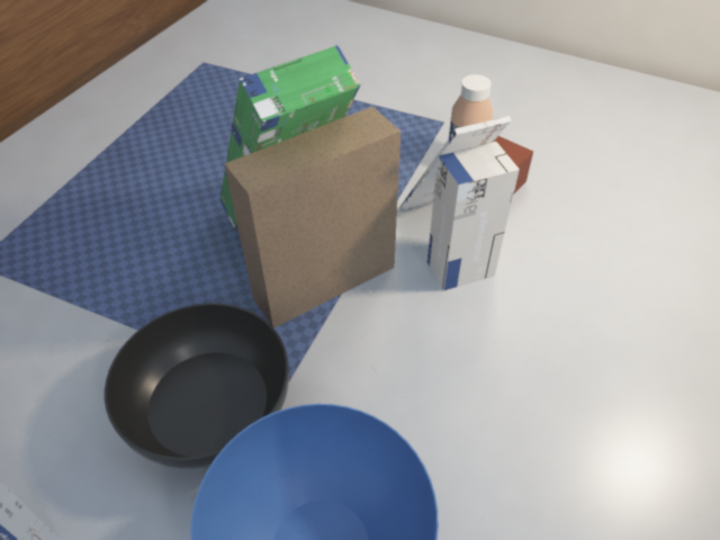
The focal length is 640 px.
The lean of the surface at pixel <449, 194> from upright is 0 deg.
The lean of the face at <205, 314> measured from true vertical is 8 deg.
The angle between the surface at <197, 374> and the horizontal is 0 deg.
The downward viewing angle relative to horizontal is 48 deg.
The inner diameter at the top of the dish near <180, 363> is 0.141 metres.
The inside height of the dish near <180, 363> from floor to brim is 0.043 metres.
